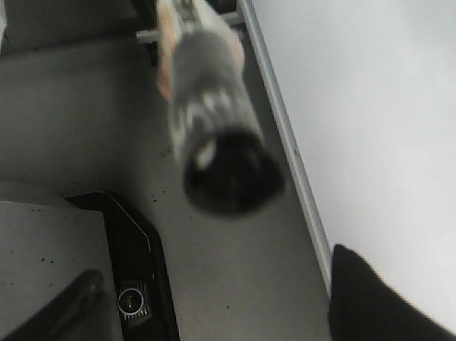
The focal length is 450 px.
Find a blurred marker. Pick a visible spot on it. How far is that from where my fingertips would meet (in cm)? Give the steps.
Where the fingertips would meet: pixel (225, 301), depth ≈ 11.7 cm
Blurred marker: pixel (212, 123), depth ≈ 10.1 cm
Ahead = object depth - fingertip depth = 10.1 - 11.7 = -1.6 cm
Right of the fingertips ≈ -0.3 cm
Down from the fingertips ≈ -4.4 cm
Distance = √(ahead² + right² + down²) = √((-1.6)² + (-0.3)² + (-4.4)²) = 4.7 cm
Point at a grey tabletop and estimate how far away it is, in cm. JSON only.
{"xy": [226, 280], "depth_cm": 108.5}
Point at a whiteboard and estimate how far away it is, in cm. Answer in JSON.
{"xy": [402, 104], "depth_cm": 36.1}
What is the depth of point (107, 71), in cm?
125.6
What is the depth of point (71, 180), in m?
1.156
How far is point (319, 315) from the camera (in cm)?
105.9
